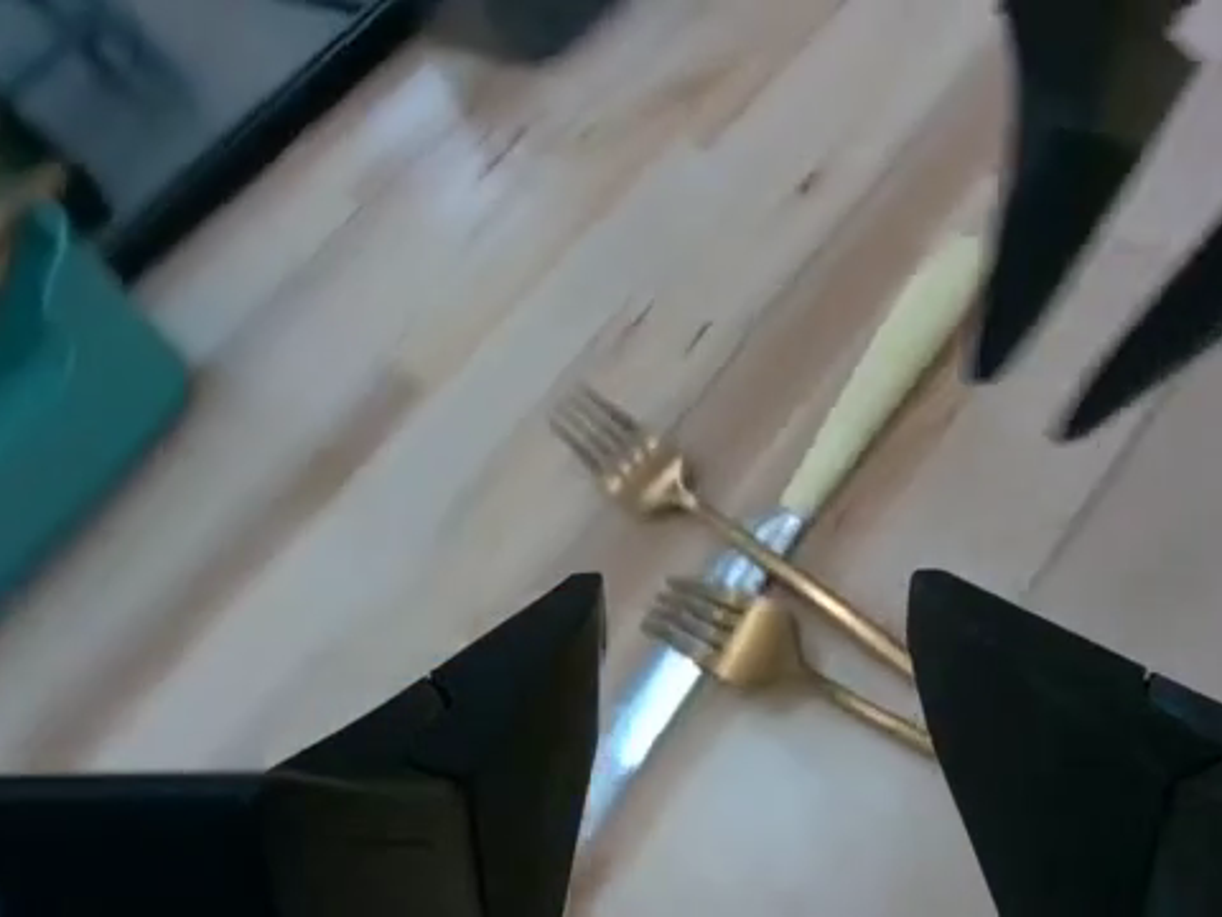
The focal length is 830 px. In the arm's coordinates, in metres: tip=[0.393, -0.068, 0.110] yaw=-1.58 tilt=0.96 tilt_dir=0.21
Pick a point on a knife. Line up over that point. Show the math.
Knife: at (838, 447)
Going straight down, the gripper lands at: (865, 788)
Gap right in the image ≈ 0.004 m
Gap up in the image ≈ 0.099 m
Image right, in the arm's axes = (cos(yaw), sin(yaw)) = (cos(-1.58), sin(-1.58)) = (-0.009, -1.000)
Image up, in the arm's axes = (-sin(yaw), cos(yaw)) = (1.000, -0.009)
Move = gap right × image right + gap up × image up = 0.004 × (-0.009, -1.000) + 0.099 × (1.000, -0.009) = (0.099, -0.005) m
Goal = tip + move = (0.393, -0.068) + (0.099, -0.005) = (0.492, -0.073) m
Distance to move = √(0.099² + (-0.005)²) = 0.099 m
Lined up before the move (within 0.02 m)? 0.099 ≥ 0.02, so no
